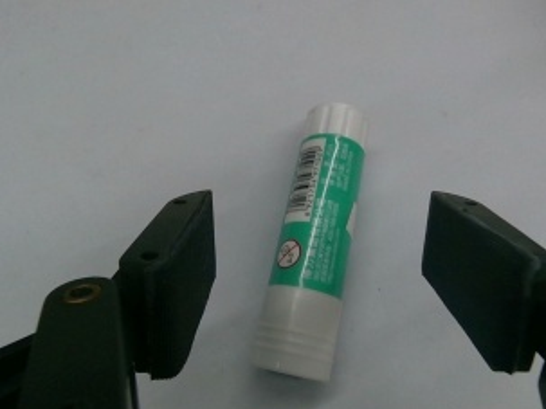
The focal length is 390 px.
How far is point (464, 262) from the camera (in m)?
0.089
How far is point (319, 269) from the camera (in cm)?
12.4
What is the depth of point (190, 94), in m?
0.175
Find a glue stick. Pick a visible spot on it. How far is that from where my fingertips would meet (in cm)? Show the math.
Where the fingertips would meet: pixel (330, 223), depth: about 11.2 cm
Glue stick: pixel (316, 244), depth: about 12.6 cm
Ahead = object depth - fingertip depth = 12.6 - 11.2 = 1.4 cm
Right of the fingertips: about -0.3 cm
Down from the fingertips: about 0.7 cm
Straight-line distance = sqrt(ahead^2 + right^2 + down^2) = sqrt(1.4^2 + (-0.3)^2 + 0.7^2) = 1.6 cm
